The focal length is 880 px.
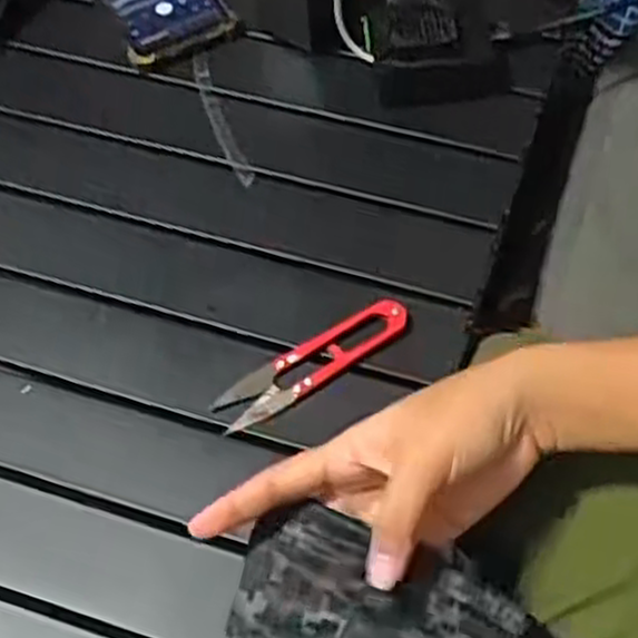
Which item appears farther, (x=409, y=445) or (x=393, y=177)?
(x=393, y=177)

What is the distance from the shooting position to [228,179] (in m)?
0.57

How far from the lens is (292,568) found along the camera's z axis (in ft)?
1.29

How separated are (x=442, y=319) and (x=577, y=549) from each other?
0.15 m

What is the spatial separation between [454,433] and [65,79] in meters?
0.41

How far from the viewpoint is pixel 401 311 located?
502mm

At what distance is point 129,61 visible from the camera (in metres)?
0.63

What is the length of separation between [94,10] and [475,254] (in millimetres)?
338

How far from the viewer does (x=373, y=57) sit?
581mm

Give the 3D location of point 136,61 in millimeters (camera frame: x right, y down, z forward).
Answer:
(-125, -175, 625)

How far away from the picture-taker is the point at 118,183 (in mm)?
575

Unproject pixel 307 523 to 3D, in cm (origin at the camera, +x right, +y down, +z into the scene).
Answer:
(-0.5, 9.4, 39.8)

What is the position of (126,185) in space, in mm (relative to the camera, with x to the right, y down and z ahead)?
(-122, -84, 574)

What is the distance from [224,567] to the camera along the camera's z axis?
1.424 feet

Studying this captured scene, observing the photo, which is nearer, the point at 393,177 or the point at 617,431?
the point at 617,431

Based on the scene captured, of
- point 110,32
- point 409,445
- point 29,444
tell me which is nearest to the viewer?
point 409,445

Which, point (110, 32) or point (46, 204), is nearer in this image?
point (46, 204)

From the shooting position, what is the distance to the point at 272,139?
1.930ft

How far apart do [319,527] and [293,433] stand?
0.09 m

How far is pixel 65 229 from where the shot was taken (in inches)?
21.91

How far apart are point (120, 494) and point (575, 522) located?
0.23 metres

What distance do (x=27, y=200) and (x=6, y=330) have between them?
98mm

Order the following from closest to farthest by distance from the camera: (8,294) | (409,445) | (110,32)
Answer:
(409,445), (8,294), (110,32)
